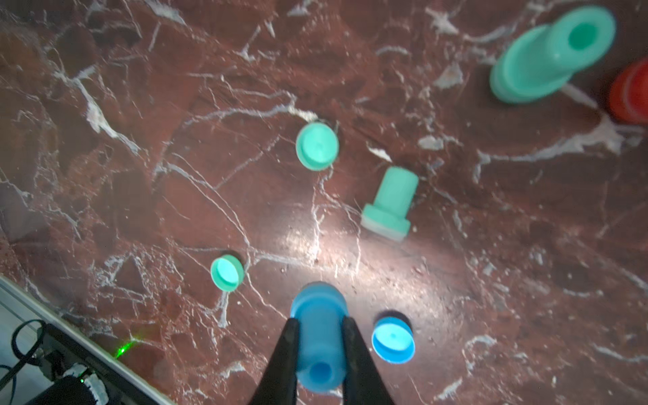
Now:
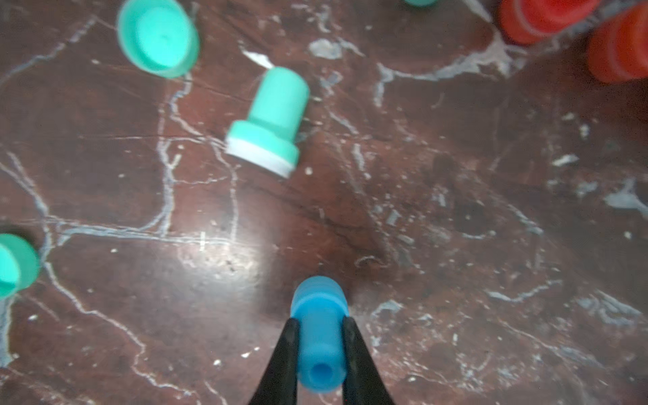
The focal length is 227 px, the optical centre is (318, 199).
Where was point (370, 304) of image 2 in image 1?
[465, 334]
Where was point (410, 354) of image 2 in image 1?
[505, 384]
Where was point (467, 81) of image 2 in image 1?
[568, 159]
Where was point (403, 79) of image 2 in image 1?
[500, 161]
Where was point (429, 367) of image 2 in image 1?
[524, 399]
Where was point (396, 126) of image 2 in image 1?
[493, 198]
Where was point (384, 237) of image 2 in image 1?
[480, 284]
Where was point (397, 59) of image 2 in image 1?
[495, 146]
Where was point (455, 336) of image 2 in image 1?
[554, 379]
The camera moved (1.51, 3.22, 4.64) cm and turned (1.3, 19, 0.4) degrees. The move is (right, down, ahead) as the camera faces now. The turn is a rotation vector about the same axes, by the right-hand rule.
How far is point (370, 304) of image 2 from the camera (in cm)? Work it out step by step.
Same point in image 1: (465, 334)
Lens distortion: small, but non-square pixels can throw off triangulation
Estimated depth ≈ 11.4 cm
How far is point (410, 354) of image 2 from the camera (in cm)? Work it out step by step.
Same point in image 1: (505, 384)
Lens distortion: small, but non-square pixels can throw off triangulation
Estimated depth ≈ 12.0 cm
